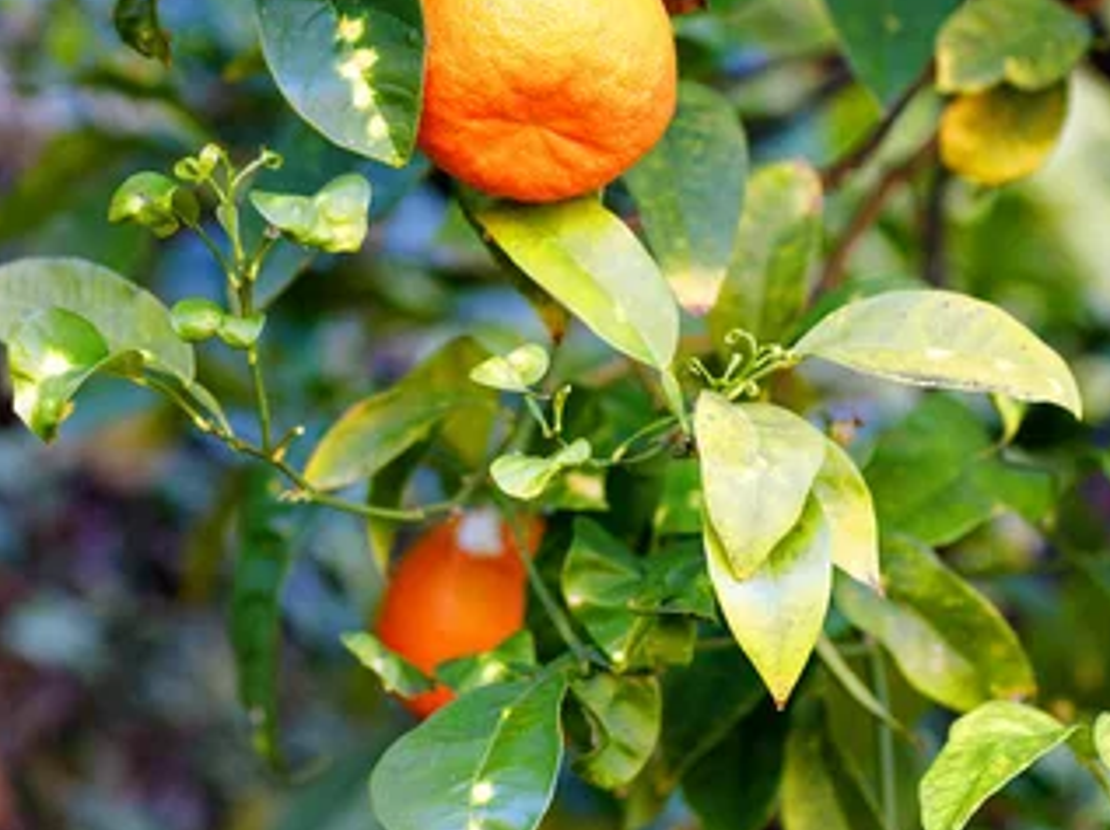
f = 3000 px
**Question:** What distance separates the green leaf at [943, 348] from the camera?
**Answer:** Approximately 77.8 centimeters.

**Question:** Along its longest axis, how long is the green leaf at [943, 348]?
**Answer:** Around 6.8 centimeters, longest side.

